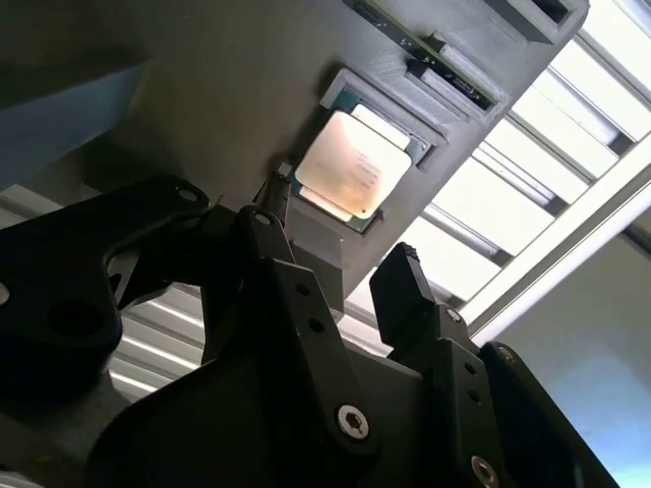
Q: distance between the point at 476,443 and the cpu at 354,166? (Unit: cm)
12.9

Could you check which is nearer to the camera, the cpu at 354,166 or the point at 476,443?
point at 476,443

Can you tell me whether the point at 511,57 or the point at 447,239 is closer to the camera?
point at 511,57

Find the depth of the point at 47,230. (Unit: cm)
7.4

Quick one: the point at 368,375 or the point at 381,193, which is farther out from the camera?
point at 381,193

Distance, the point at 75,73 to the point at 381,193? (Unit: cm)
12.5

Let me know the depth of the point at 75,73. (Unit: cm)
12.5

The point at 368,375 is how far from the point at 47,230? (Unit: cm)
6.8

